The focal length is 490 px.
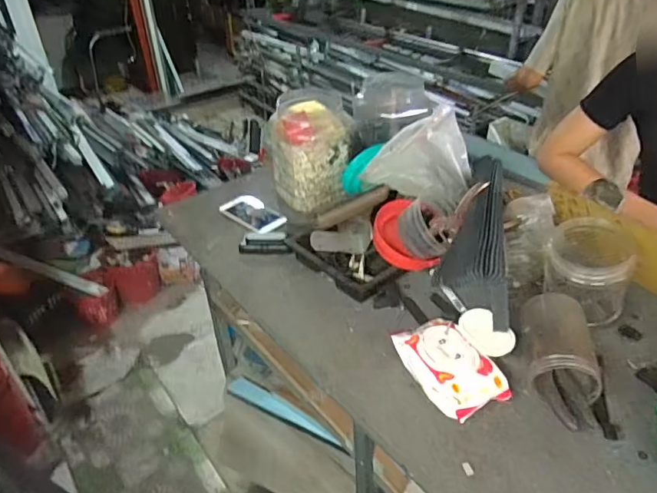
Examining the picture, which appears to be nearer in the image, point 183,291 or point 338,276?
point 338,276

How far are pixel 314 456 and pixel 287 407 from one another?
0.136m

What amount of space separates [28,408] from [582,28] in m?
2.006

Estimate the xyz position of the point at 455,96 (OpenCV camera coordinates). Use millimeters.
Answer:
(625, -738, 2412)

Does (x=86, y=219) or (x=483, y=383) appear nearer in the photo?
(x=483, y=383)

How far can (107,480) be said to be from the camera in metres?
1.675

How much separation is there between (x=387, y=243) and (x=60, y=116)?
1.604m

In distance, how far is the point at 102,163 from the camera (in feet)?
7.082

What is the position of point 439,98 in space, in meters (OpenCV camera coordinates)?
(0.558, -0.744, 2.467)

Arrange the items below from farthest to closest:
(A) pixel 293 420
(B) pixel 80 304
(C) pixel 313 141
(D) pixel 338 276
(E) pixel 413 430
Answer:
(B) pixel 80 304 > (A) pixel 293 420 > (C) pixel 313 141 > (D) pixel 338 276 > (E) pixel 413 430

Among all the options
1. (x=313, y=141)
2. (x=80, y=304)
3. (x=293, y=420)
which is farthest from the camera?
(x=80, y=304)

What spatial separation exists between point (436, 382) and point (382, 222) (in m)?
0.313

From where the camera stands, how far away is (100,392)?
6.481ft

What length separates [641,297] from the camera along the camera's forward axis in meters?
0.798

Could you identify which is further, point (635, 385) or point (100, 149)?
point (100, 149)

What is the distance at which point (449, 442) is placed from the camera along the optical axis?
25.07 inches

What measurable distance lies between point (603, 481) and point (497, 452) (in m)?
0.119

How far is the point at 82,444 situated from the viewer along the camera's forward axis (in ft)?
5.864

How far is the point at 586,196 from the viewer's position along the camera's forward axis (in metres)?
0.741

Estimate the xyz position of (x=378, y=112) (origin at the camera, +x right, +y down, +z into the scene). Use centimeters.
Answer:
(11.5, -30.6, 111.9)

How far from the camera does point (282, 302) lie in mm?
861

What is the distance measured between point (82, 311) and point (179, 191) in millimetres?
741

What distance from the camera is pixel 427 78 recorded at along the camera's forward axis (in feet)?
8.643
